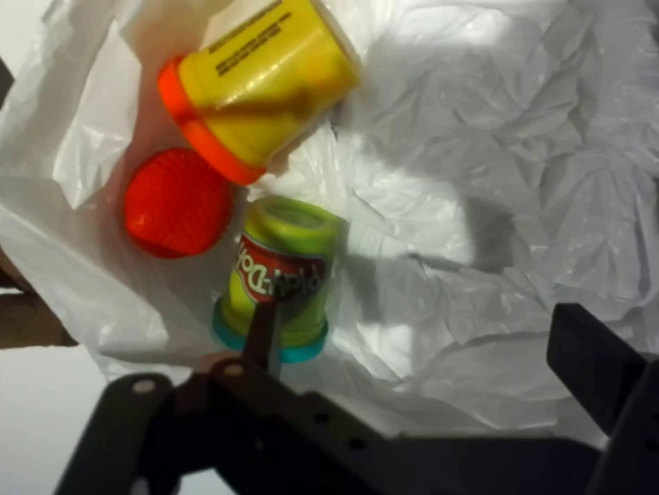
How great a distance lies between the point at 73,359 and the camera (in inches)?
12.03

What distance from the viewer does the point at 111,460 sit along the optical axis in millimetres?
86

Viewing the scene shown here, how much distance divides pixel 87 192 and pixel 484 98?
0.15 meters

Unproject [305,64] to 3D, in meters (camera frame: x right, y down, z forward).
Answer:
(-0.008, -0.058, 0.161)

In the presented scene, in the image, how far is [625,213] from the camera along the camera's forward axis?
0.20 meters

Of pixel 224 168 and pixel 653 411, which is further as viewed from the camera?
pixel 224 168

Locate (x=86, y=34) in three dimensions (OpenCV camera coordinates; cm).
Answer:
(-7.2, -6.4, 14.9)

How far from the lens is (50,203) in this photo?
0.17 meters

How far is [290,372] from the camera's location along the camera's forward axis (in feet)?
0.73

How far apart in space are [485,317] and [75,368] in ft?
0.80

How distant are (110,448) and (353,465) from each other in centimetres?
4.3

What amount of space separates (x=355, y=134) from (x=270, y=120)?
0.04 meters

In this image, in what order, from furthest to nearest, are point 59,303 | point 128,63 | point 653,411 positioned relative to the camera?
point 59,303 > point 128,63 > point 653,411

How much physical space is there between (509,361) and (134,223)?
177 mm

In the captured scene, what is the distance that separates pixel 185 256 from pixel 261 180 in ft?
0.15

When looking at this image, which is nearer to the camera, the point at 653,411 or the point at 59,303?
the point at 653,411

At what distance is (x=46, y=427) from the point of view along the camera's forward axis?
13.49 inches

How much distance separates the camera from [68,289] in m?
0.17

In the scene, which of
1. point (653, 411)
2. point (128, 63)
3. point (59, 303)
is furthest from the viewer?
point (59, 303)

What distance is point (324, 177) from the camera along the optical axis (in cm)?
20.9

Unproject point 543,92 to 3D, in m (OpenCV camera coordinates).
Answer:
(0.078, -0.056, 0.185)

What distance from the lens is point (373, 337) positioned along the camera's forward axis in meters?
0.24
